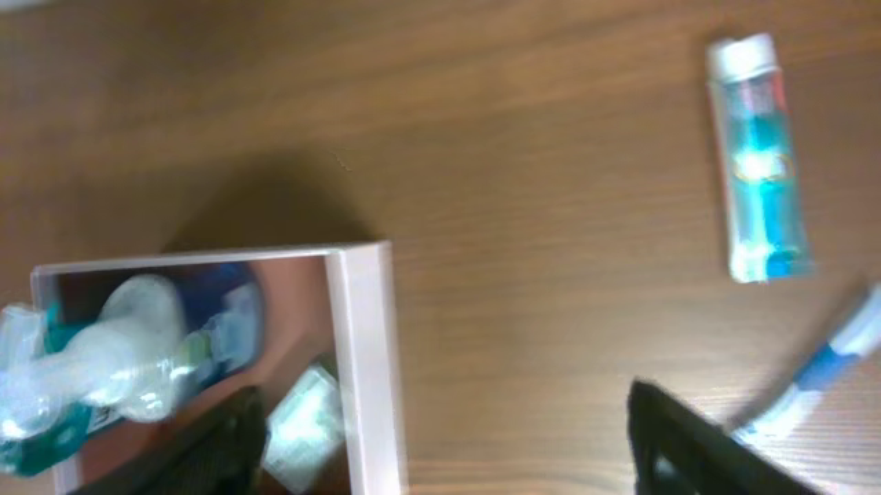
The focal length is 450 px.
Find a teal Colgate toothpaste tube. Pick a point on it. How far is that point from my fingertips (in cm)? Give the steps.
Where the fingertips would meet: pixel (435, 410), depth ≈ 9.5 cm
Teal Colgate toothpaste tube: pixel (768, 255), depth ≈ 27.6 cm
Ahead = object depth − fingertip depth = 27.6 − 9.5 = 18.1 cm
Right of the fingertips ≈ 20.7 cm
Down from the fingertips ≈ -2.9 cm
Straight-line distance = √(ahead² + right² + down²) = √(18.1² + 20.7² + (-2.9)²) = 27.6 cm
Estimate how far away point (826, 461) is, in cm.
28.7
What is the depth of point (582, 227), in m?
0.303
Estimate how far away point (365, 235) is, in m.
0.326
